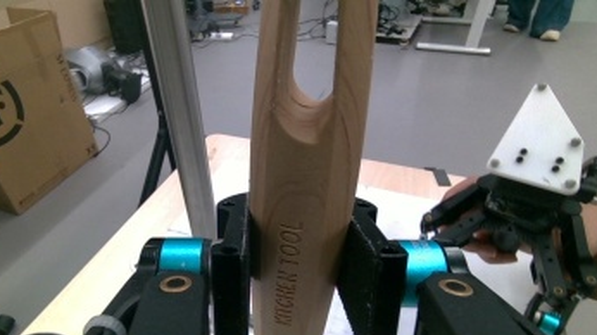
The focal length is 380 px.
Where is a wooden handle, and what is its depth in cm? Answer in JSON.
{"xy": [306, 144], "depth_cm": 7.9}
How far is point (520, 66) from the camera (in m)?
2.429
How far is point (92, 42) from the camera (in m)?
2.808
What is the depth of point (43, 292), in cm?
125.0
